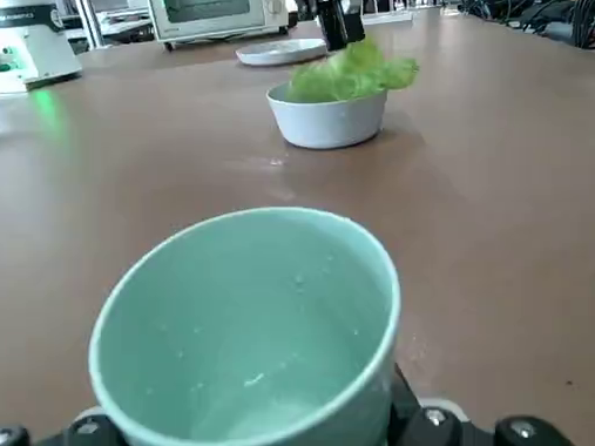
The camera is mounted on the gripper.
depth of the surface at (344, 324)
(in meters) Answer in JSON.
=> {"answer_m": 0.143}
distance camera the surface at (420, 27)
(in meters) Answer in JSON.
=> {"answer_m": 1.065}
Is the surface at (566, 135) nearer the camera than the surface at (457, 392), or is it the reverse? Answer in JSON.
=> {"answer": "surface at (457, 392)"}
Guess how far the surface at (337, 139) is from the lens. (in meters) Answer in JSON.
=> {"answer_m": 0.405}
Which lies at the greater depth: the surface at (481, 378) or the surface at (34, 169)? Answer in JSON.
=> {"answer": "surface at (34, 169)"}
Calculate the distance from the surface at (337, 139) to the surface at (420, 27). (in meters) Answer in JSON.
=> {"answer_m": 0.812}
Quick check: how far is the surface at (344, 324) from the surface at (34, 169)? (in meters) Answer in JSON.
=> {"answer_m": 0.440}
